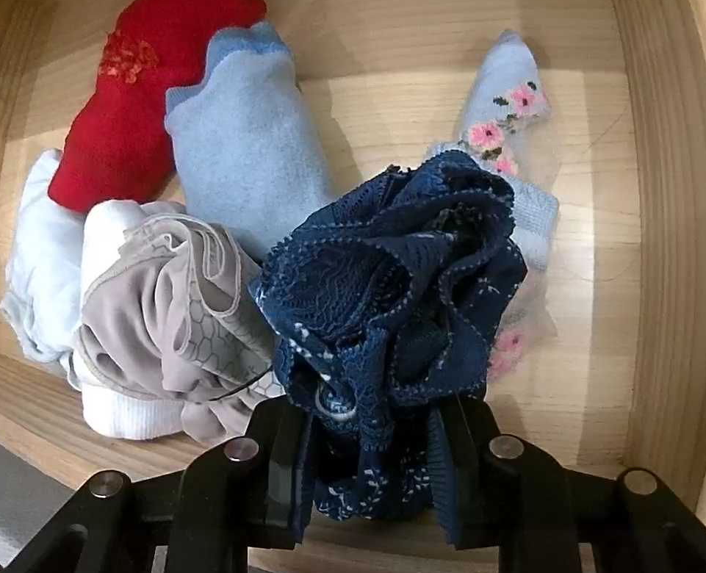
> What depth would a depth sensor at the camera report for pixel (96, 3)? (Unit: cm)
22.7cm
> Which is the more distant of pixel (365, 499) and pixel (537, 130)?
pixel (537, 130)
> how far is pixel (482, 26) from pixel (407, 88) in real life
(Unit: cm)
4.2cm
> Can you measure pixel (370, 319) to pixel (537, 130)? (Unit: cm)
11.4cm
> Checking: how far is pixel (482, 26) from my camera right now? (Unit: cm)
15.7cm
